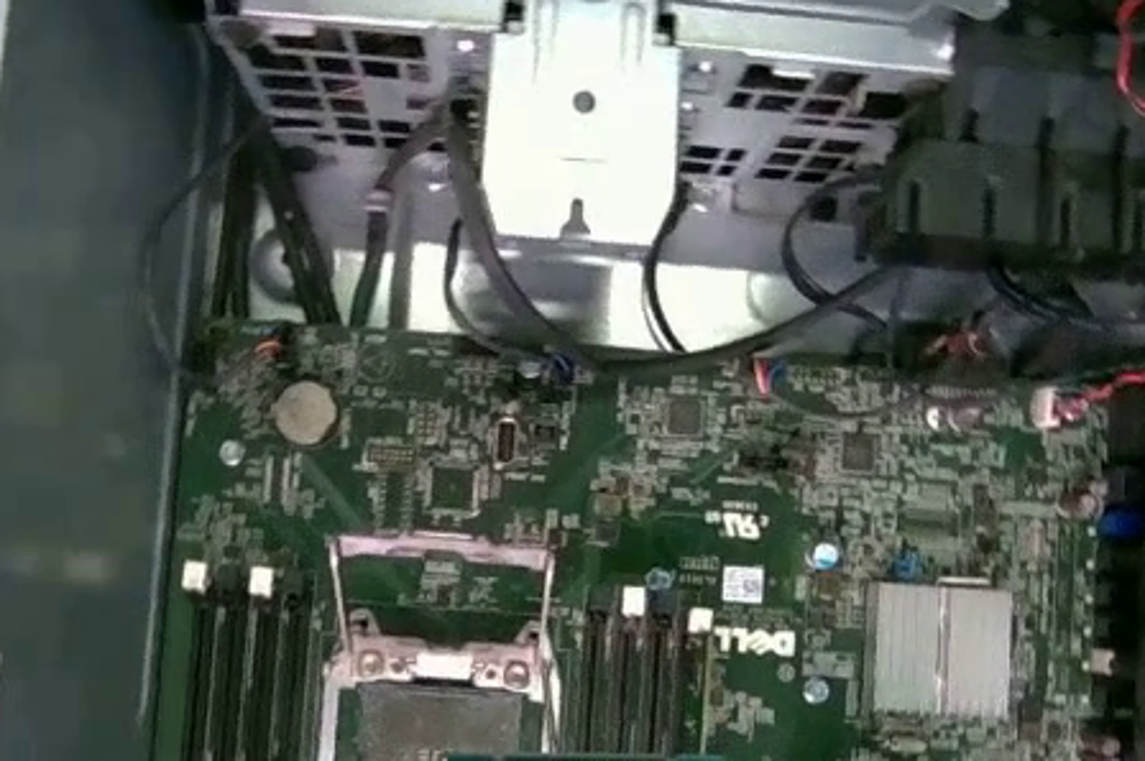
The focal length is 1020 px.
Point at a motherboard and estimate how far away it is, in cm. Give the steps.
Position in the image: (803, 575)
Edge pixels: (161, 659), (1092, 707)
Apparent span = sqrt((1092 - 161)^2 + (707 - 659)^2) = 932 px
Real span: about 30.2 cm
Depth = focal length * real span / apparent span = 1020 * 30.2 / 932 = 33.1 cm
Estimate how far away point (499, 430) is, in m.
0.32
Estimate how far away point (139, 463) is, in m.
0.30
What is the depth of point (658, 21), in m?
0.26
